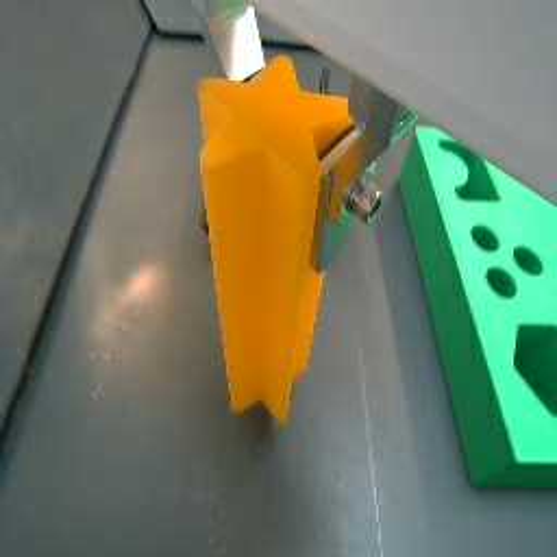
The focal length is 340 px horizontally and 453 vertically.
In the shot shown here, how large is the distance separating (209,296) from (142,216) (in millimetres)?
97

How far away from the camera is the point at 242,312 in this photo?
0.172 meters

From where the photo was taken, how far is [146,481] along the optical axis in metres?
0.219

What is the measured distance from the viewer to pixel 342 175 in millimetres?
124

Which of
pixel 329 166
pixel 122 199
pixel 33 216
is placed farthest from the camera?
pixel 122 199

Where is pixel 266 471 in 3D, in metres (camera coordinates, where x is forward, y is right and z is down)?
(0.226, -0.004, 0.097)

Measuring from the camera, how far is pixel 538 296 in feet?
0.783

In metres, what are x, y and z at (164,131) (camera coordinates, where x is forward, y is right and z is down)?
(0.379, -0.121, -0.124)

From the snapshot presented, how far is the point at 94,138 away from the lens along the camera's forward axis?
0.343m

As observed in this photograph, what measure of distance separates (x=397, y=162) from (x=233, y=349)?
27.5cm

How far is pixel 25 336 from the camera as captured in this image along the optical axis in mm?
246

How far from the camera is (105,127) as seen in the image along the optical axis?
0.357 meters

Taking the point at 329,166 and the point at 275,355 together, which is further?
the point at 275,355

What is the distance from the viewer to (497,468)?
20.3 cm

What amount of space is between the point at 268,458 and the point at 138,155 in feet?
0.881

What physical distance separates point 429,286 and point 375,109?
8.15 inches

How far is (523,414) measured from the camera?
0.655 feet

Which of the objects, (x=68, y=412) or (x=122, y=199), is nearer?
(x=68, y=412)

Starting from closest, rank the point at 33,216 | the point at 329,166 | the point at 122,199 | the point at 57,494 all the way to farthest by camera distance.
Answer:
the point at 329,166, the point at 57,494, the point at 33,216, the point at 122,199

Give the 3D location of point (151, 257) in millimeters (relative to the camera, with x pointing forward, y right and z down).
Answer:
(300, -107, -14)

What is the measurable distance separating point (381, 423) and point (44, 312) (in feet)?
0.870

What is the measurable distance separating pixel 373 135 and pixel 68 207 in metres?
0.283

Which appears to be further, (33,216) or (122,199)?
(122,199)
